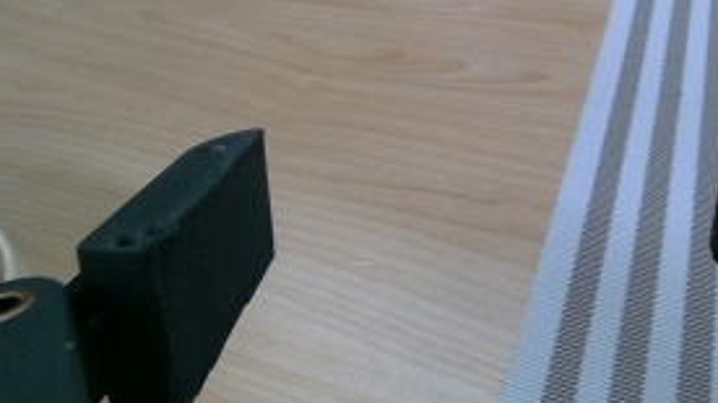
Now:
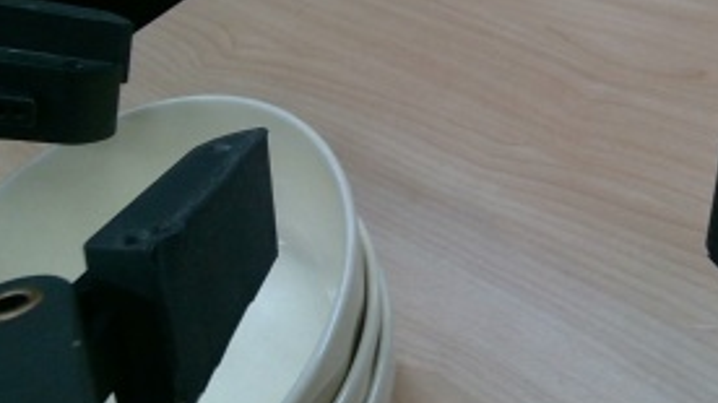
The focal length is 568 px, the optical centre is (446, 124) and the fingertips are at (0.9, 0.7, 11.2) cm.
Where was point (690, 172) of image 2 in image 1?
[378, 138]
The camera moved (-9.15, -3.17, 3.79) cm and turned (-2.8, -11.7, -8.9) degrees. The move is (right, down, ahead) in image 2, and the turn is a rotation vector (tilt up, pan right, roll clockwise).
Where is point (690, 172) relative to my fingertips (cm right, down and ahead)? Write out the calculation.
Same point in image 1: (378, 138)
Lens distortion: small
Without the rotation = (378, 138) rotated by (2.8, 11.7, 8.9) degrees = (495, 109)
Parallax in x = 495 - 690 = -195 px
Pixels from centre = 495 - 446 = 49 px
Depth = (focal length × move right - pixels from centre × move ahead) / parallax = (568 × (-9.15) - 49 × 3.79) / (-195) = (-5197.2 - 185.71) / (-195) = -5382.91 / (-195) = 27.6 cm
Right of the camera ≈ 12.0 cm
Down from the camera ≈ 2.4 cm
From the fingertips = (right, down, depth) - fingertips = (12.0, 2.4, 27.6) - (0.9, 0.7, 11.2) = (11.1, 1.7, 16.4) cm
Between the fingers? no
